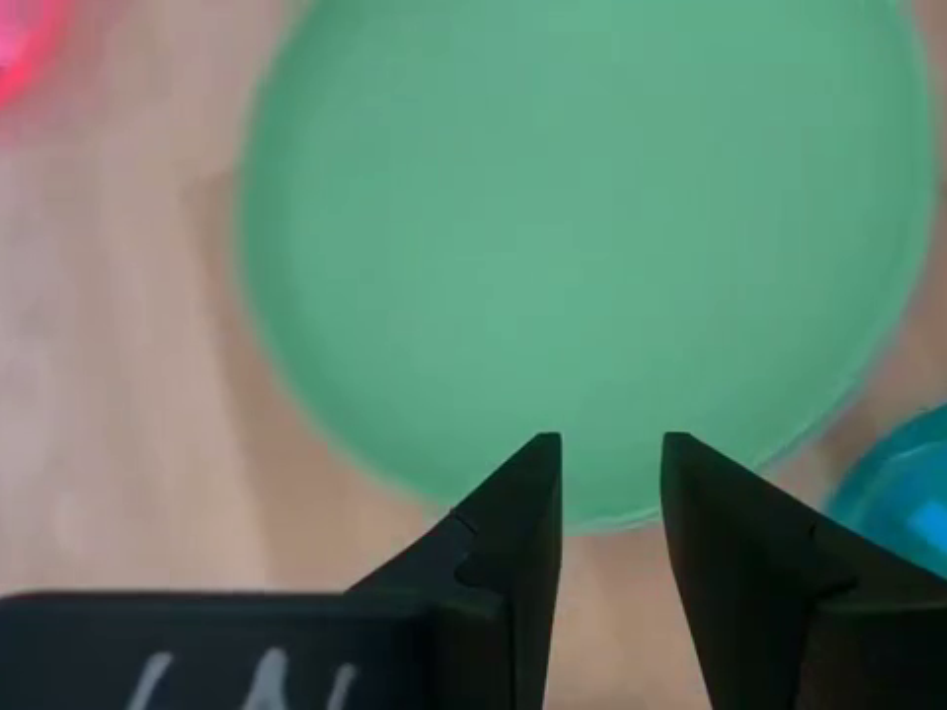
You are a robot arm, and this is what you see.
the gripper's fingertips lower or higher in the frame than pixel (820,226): lower
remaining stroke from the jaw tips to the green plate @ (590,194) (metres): 0.148
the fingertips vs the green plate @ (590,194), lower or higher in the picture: lower
